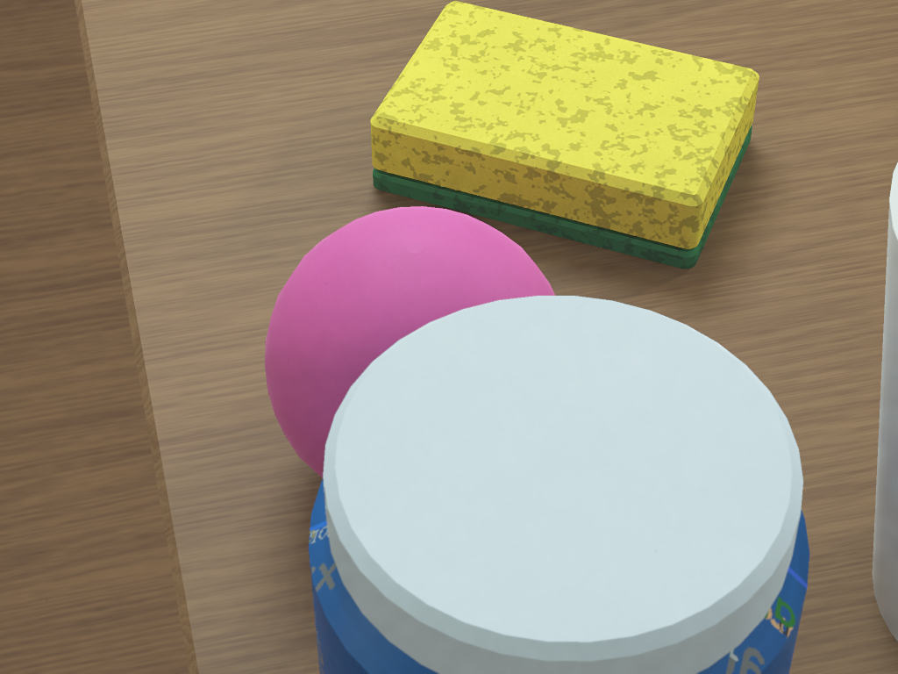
Which is the far one, the spot at pixel [521, 477] or the sponge at [566, 132]? Answer in a sentence.
=> Between the spot at pixel [521, 477] and the sponge at [566, 132], the more distant from the lens is the sponge at [566, 132].
Tell me the distance from the viewpoint to the jar at [559, 502]. Answer in a sentence.
=> Seen from the camera, the jar at [559, 502] lies at a depth of 30.1 centimetres.
Depth reading at the spot at pixel [710, 429]? Answer in a sentence.
=> Judging by eye, the spot at pixel [710, 429] is 31.2 centimetres from the camera.
What is the distance between the camera and the spot at pixel [373, 562]? Answer in a sentence.
=> The camera sees the spot at pixel [373, 562] at a depth of 29.4 centimetres.
Camera distance of the spot at pixel [646, 331]? Answer in a sentence.
=> The depth of the spot at pixel [646, 331] is 32.7 centimetres.
Tell me the distance from the viewpoint to the spot at pixel [800, 637]. Answer in a sentence.
=> In camera coordinates, the spot at pixel [800, 637] has a depth of 41.3 centimetres.
